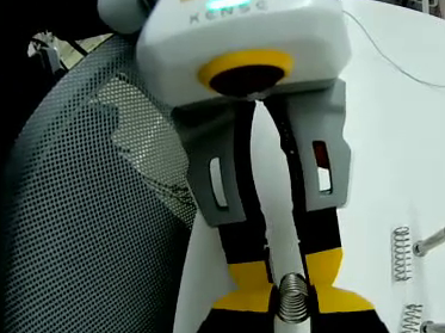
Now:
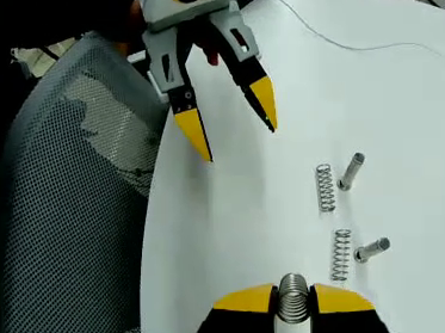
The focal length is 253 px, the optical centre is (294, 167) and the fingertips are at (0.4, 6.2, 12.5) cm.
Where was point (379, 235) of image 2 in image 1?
out of view
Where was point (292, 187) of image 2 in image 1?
[365, 250]
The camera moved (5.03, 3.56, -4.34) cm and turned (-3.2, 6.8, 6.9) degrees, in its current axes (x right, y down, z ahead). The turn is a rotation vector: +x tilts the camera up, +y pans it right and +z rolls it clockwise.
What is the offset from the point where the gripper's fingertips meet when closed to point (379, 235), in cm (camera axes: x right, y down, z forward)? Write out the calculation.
In image 1: out of view, so can't triangulate
Estimated depth ≈ 25.3 cm
Right of the camera ≈ 9.2 cm
Down from the camera ≈ 7.3 cm
From the fingertips = (right, down, depth) - fingertips = (9.2, 7.3, 25.3) - (0.4, 6.2, 12.5) = (8.8, 1.1, 12.8) cm
Would closing now pinch that exact spot? no
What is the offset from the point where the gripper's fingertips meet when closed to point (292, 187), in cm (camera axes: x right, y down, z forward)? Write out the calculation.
In image 1: (365, 250)
Lens distortion: too large to triangulate
Estimated depth ≈ 27.3 cm
Right of the camera = (x - centre x) * depth / focal length = (292 - 294) * 27.3 / 253 = -0.2 cm
Down from the camera = (y - centre y) * depth / focal length = (187 - 167) * 27.3 / 253 = 2.2 cm
From the fingertips = (right, down, depth) - fingertips = (-0.2, 2.2, 27.3) - (0.4, 6.2, 12.5) = (-0.6, -4.0, 14.8) cm
Would closing now pinch that exact spot? no
